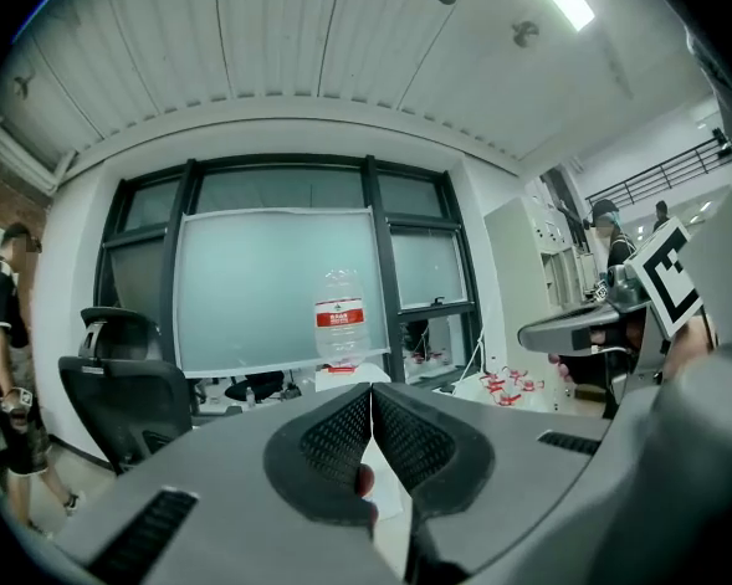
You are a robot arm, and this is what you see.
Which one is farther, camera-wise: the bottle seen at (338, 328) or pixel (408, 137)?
pixel (408, 137)
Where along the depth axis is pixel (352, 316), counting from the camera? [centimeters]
72.6
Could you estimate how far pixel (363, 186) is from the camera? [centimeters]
158.7
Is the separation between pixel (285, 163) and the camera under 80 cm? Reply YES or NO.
NO.
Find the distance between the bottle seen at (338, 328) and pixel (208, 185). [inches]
67.9
